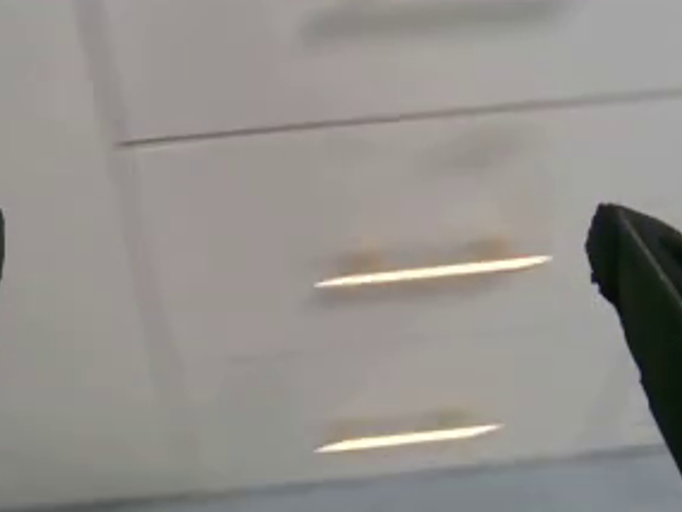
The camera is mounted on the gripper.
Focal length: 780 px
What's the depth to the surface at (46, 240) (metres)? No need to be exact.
Approximately 0.49 metres.
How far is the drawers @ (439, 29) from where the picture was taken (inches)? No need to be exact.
Approximately 18 inches.
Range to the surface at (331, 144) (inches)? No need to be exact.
Approximately 19 inches.
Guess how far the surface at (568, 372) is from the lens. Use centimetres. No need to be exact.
Approximately 73 centimetres.
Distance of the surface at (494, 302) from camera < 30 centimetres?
No.
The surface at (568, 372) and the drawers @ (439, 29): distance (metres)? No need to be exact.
Approximately 0.40 metres.
